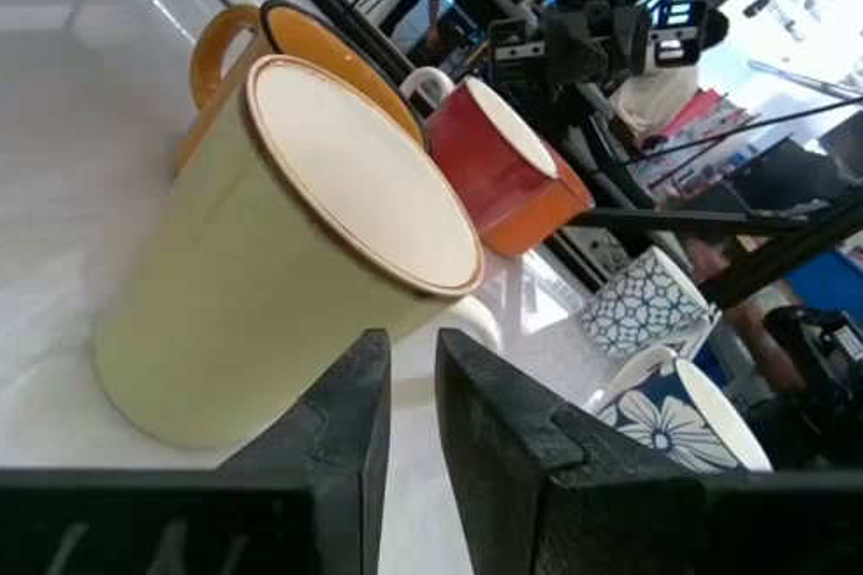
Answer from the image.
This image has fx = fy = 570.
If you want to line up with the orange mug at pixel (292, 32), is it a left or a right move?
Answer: Left, that's it.
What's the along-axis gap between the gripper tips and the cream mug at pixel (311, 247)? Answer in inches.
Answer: Something like 1.6in.
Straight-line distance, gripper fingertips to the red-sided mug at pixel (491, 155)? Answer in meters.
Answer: roughly 0.276m
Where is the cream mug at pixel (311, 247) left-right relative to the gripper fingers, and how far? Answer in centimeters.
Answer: Approximately 2.3cm to the left.
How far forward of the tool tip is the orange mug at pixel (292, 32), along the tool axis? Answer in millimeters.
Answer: About 233mm along the axis.
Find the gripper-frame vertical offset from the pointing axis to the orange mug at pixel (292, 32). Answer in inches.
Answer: It's 2.7in up in the gripper's frame.
